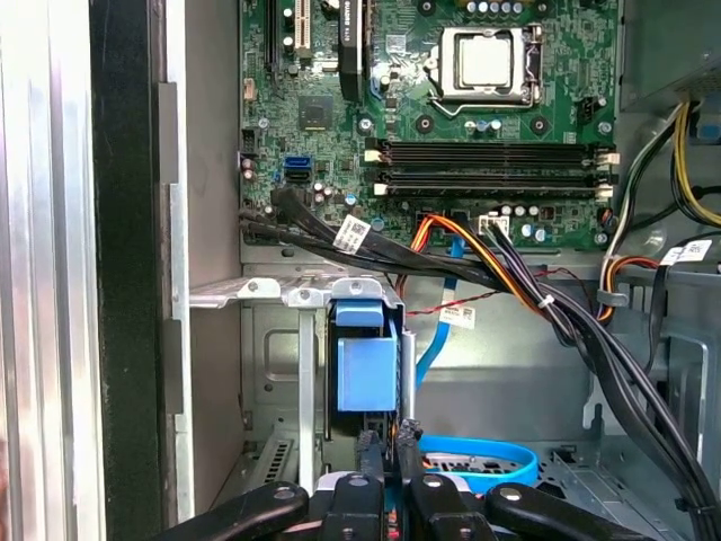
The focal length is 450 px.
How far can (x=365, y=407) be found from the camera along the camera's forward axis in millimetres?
159

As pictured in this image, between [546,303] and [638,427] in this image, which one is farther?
[546,303]

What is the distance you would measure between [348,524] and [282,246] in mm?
228

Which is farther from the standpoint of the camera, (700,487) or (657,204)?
(657,204)

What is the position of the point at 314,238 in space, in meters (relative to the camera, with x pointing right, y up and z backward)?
(-0.023, 0.020, -0.239)

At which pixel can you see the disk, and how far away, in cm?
(366,364), 15.8 cm

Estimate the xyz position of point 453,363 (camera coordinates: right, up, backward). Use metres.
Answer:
(0.067, -0.062, -0.319)

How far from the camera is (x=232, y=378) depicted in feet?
0.946

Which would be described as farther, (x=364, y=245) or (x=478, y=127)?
(x=478, y=127)

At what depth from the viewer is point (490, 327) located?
318mm

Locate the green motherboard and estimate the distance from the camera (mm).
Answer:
(428, 112), 289 mm

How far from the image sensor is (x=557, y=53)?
287mm

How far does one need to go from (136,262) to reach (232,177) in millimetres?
151

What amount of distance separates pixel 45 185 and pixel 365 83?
9.18 inches

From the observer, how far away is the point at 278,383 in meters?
0.315

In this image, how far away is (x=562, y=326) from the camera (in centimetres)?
23.9

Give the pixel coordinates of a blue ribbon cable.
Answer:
(515,453)

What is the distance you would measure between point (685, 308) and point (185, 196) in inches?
9.55

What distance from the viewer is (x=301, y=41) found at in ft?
0.905

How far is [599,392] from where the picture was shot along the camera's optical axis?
0.839ft
